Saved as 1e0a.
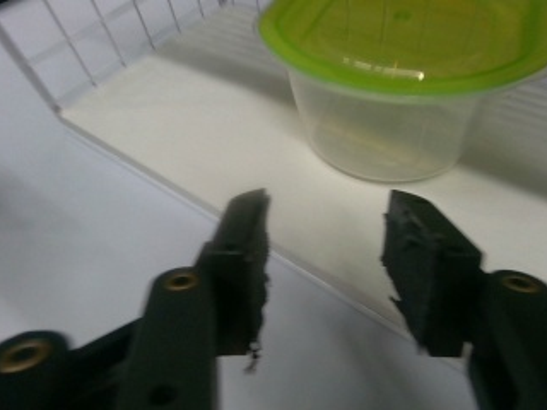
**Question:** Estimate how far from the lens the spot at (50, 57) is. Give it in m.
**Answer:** 0.299 m

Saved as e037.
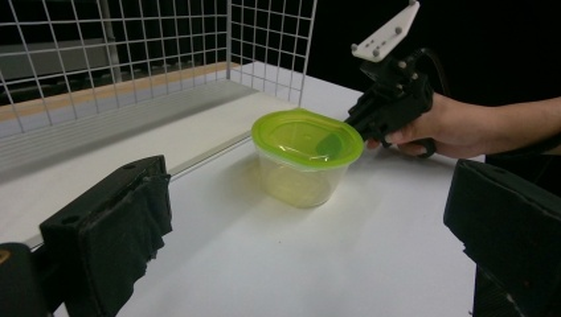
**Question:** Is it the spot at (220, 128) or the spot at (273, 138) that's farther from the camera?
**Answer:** The spot at (220, 128)

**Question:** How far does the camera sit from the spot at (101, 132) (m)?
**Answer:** 0.315 m

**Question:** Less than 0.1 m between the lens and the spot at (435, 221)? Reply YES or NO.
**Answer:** NO

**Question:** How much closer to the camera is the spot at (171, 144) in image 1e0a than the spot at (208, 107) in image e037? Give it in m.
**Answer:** 0.204 m

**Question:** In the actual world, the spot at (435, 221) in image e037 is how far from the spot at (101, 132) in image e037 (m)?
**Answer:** 0.364 m

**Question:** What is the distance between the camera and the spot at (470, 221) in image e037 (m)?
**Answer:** 0.082 m

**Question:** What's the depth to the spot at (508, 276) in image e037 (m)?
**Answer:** 0.071 m

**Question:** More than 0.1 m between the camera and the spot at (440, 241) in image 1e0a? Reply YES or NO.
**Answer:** NO

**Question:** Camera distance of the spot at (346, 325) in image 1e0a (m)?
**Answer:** 0.144 m

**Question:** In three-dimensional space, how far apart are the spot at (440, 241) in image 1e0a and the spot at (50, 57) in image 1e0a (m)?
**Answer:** 0.332 m

